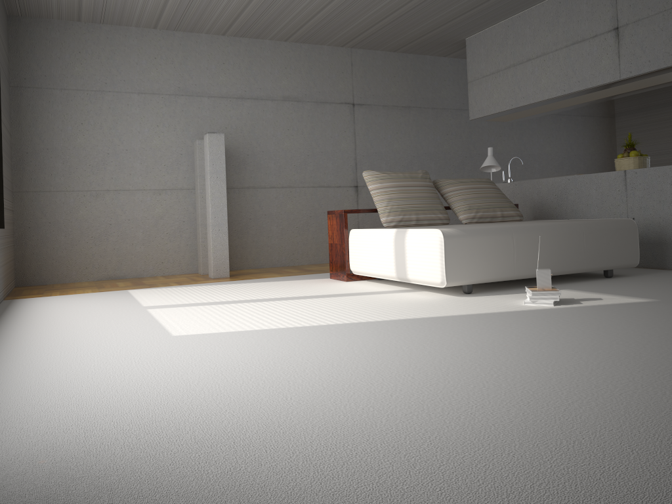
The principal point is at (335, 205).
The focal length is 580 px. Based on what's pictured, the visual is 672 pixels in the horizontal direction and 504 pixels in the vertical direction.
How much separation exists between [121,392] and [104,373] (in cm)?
36

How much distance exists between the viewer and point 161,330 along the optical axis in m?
3.50

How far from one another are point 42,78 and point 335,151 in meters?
3.86

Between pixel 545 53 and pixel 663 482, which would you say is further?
pixel 545 53

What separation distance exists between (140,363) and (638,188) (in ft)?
17.1

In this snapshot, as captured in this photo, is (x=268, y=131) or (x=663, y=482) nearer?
(x=663, y=482)

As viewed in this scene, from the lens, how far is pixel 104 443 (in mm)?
1699

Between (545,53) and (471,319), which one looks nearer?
(471,319)

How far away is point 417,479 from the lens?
4.56 ft

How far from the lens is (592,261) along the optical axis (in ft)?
16.3

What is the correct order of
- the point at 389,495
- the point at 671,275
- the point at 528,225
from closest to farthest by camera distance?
the point at 389,495 → the point at 528,225 → the point at 671,275

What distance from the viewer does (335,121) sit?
8427 mm

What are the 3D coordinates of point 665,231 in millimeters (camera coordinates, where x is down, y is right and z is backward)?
(258, 3218, -5660)

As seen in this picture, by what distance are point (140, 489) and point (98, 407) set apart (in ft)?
2.47

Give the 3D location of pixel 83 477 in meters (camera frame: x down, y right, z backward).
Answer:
(0.69, -0.64, -1.48)

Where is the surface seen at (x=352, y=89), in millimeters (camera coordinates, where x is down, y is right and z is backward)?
(-1712, 237, -8561)

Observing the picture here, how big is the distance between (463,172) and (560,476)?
27.0ft

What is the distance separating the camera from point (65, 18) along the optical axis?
689 centimetres

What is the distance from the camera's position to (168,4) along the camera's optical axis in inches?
260

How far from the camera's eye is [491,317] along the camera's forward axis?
3467mm

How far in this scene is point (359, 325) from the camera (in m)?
3.41

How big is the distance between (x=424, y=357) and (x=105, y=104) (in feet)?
19.3

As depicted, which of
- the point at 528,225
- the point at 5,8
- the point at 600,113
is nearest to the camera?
the point at 528,225
